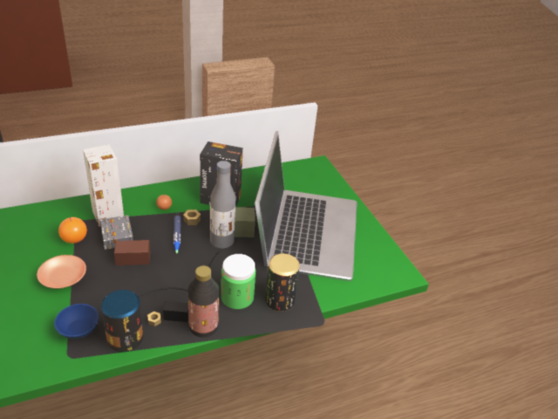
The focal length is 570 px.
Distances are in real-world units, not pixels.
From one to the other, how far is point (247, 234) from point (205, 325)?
0.334 metres

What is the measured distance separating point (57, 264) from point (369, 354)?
120.8 centimetres

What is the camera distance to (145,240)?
135.4cm

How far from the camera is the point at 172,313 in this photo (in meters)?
1.210

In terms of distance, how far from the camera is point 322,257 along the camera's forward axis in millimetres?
1402

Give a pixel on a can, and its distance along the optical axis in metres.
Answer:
[122,320], 1.092 metres

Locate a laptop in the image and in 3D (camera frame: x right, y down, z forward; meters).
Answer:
(304,224), at (0.067, 0.040, 1.491)

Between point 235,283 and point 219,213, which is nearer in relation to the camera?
point 235,283

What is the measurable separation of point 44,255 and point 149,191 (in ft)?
1.104

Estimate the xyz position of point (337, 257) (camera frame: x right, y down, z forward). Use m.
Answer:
(0.146, 0.117, 1.406)

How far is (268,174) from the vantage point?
53.32 inches

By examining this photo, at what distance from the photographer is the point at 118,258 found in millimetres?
1327

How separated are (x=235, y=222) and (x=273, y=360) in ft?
2.610

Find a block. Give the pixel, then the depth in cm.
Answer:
(132, 252), 132.0 cm

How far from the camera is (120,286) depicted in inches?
50.79

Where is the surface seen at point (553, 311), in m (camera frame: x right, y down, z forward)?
(1.122, 0.415, 2.326)

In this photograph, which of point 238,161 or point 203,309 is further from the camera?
point 238,161

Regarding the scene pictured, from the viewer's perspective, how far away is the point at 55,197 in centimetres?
163.9

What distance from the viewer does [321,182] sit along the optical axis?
65.76 inches

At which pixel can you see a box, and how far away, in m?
(116, 230), 1.393 m

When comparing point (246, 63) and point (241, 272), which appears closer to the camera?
point (241, 272)
